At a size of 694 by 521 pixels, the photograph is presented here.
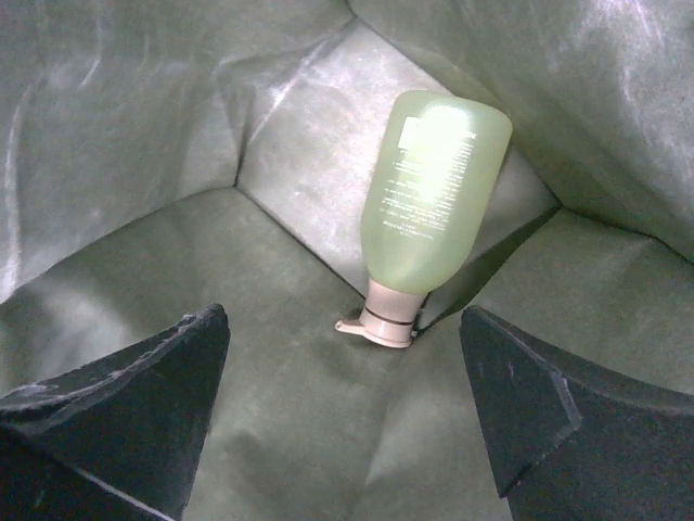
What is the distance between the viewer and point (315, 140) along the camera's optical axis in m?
0.363

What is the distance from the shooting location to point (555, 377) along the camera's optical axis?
8.4 cm

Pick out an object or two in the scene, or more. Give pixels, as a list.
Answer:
- bag [130, 141]
- pale green bottle [434, 195]

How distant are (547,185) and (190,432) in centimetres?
30.7

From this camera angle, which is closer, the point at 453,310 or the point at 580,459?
the point at 580,459

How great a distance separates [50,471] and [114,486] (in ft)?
0.063

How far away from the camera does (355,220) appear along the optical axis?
0.365 meters

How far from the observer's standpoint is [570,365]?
91 mm

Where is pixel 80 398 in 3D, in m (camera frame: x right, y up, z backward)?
(-0.045, -0.023, -0.071)

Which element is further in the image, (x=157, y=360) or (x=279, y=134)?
(x=279, y=134)

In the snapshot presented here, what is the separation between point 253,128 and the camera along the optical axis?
37.2cm

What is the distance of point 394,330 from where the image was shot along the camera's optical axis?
32.3 centimetres

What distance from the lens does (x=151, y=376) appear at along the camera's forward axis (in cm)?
9.1

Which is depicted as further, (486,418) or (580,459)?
(486,418)

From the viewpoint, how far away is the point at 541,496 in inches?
3.48

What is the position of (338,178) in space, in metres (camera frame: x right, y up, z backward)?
(-0.008, 0.073, -0.363)

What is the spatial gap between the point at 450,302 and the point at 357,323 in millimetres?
85
